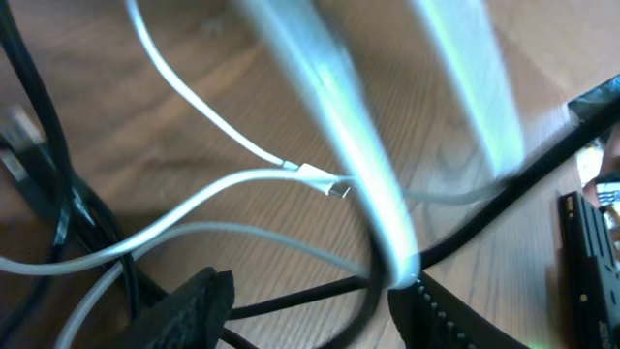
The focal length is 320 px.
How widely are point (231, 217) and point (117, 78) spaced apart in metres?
0.106

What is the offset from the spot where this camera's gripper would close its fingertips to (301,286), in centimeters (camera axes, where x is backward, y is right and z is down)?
(-8.9, -0.5, 3.2)

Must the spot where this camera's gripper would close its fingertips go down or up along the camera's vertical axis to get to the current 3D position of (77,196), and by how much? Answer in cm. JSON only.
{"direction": "up", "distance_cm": 2.4}

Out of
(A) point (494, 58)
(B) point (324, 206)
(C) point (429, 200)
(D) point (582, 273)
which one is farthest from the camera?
(A) point (494, 58)

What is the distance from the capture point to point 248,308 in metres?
0.165

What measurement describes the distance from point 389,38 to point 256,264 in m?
0.316

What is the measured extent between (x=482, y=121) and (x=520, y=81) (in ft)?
0.744

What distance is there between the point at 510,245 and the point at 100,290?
33.9cm

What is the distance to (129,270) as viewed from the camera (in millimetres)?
141

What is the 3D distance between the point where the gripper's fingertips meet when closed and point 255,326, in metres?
0.086

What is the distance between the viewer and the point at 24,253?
13.1cm

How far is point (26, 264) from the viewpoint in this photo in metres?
0.129

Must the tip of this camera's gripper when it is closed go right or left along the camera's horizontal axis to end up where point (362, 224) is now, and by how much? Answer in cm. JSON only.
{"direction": "right", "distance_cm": 3.7}

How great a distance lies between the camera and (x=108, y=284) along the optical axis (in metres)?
0.140

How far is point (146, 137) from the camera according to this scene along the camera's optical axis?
0.177 meters

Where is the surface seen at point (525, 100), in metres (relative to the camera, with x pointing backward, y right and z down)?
(-0.518, 0.354, -0.124)

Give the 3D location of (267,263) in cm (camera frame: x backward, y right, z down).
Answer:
(-18.1, -2.6, 5.1)

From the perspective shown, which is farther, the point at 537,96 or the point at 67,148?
the point at 537,96

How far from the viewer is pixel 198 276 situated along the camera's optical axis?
0.277 feet

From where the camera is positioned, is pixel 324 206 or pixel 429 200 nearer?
pixel 324 206

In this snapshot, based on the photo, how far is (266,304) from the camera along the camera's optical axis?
0.170 m

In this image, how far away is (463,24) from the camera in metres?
0.525

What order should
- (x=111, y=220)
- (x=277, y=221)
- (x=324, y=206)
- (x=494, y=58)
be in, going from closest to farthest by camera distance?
(x=111, y=220) < (x=277, y=221) < (x=324, y=206) < (x=494, y=58)

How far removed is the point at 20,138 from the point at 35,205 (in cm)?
3.5

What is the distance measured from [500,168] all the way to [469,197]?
9.5cm

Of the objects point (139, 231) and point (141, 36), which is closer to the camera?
point (139, 231)

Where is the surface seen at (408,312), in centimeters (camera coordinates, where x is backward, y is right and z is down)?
(-8.9, 2.7, 3.9)
